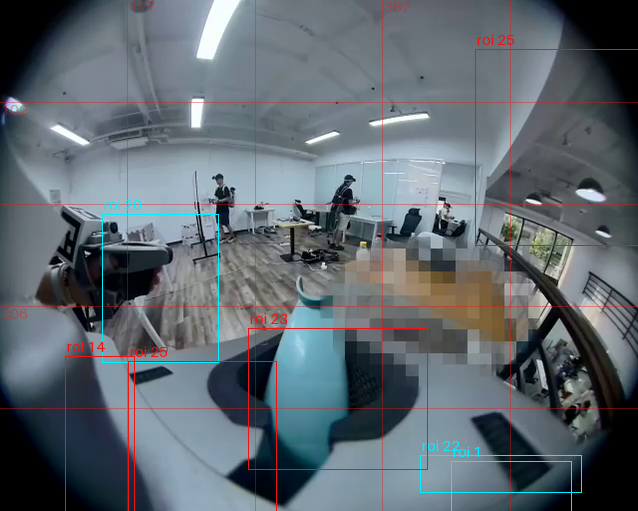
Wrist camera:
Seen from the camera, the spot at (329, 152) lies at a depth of 497 centimetres.
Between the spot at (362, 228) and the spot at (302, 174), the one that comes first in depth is the spot at (362, 228).
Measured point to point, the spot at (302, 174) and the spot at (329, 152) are 133 centimetres apart.
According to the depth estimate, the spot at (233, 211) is 439 centimetres from the camera.
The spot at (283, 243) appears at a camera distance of 393 centimetres.
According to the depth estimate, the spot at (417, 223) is 304 centimetres from the camera.
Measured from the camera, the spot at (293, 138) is 437 centimetres away.
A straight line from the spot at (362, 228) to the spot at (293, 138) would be 385 centimetres long.
